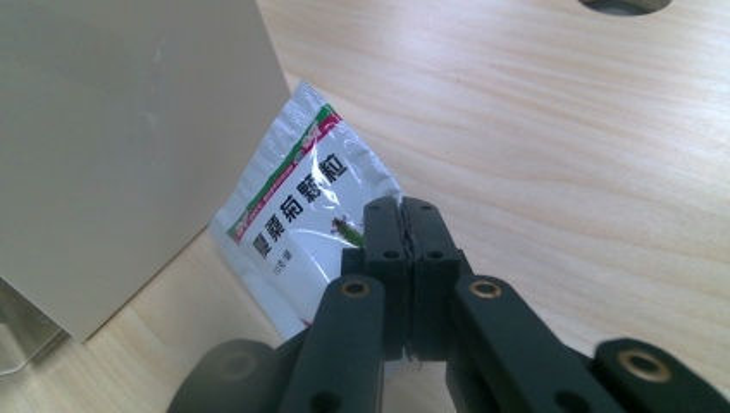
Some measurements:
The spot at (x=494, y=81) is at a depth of 18.9cm.
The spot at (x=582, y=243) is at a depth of 13.6cm.
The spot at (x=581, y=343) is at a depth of 11.8cm.
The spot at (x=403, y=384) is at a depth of 11.9cm.
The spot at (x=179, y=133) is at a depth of 13.2cm.
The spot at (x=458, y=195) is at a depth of 15.5cm.
